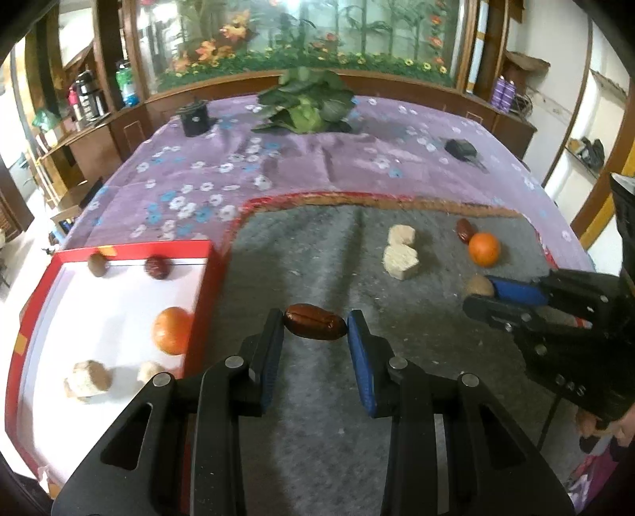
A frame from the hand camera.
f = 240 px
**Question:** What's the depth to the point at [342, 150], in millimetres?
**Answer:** around 329 millimetres

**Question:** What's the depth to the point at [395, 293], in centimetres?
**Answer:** around 18.8 centimetres

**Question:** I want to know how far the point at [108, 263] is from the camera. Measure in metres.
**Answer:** around 0.193 metres

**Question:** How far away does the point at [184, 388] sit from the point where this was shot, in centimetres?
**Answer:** around 6.7 centimetres

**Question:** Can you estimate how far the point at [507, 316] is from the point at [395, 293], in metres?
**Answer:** around 0.093 metres

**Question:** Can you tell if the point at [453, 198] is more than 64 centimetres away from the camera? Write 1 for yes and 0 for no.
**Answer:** 0

